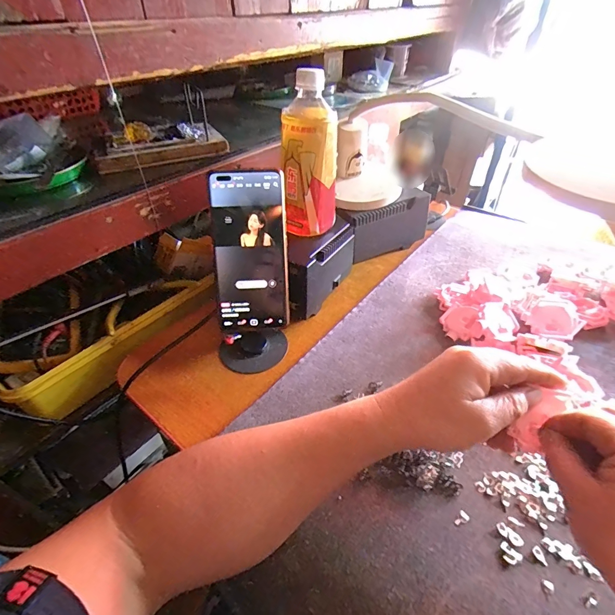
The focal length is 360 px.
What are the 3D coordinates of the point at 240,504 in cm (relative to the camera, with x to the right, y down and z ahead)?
(-4.7, 13.6, 24.8)

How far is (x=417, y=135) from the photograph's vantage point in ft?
3.67

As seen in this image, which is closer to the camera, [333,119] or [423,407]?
[423,407]

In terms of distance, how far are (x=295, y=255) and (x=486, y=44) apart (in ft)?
2.52

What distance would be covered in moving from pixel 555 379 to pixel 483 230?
1.458 ft

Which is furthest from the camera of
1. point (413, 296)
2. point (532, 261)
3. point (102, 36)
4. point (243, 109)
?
point (243, 109)

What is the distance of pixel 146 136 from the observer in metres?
0.44

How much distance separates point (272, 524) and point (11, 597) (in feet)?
0.49

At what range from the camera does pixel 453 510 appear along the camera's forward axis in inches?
11.71

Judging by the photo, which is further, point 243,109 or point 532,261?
point 243,109

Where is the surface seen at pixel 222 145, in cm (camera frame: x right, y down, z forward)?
(-10.4, -19.8, 44.0)

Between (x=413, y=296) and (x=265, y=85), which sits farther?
(x=265, y=85)

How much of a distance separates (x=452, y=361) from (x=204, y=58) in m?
0.41

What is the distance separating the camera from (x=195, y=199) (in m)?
0.45

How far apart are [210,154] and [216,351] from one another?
240 mm

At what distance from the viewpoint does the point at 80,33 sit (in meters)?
0.31

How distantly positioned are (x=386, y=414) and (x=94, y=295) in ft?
1.50

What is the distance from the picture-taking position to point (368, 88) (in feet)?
2.46

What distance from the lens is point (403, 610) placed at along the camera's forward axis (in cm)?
24.9

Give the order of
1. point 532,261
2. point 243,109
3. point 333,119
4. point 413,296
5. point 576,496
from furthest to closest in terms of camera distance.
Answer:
point 243,109, point 532,261, point 413,296, point 333,119, point 576,496

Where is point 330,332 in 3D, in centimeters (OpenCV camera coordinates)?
(3.0, 3.2, 45.8)

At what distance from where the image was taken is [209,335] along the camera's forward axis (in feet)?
1.46

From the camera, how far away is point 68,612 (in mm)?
203
